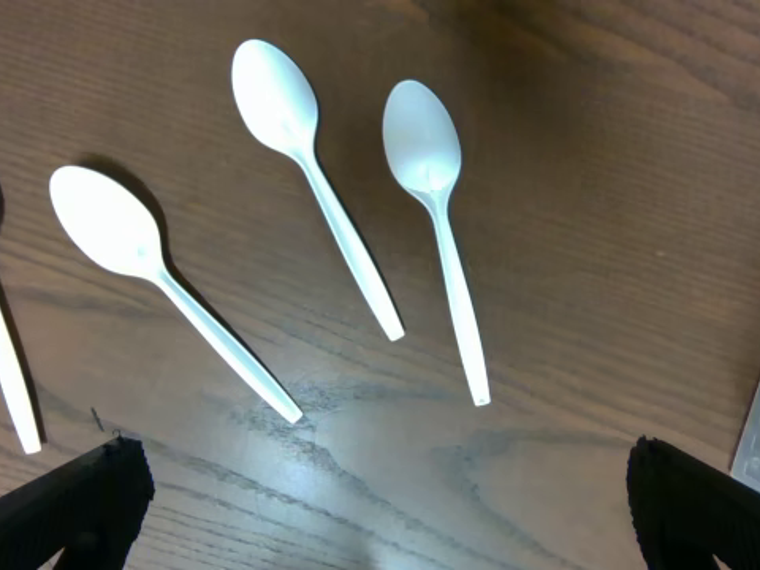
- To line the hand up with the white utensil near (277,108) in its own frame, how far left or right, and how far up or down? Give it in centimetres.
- left by 5.2 centimetres / up by 3.9 centimetres
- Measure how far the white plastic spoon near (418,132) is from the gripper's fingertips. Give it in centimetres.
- 19.9 centimetres
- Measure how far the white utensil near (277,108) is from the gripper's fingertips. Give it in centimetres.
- 20.9 centimetres
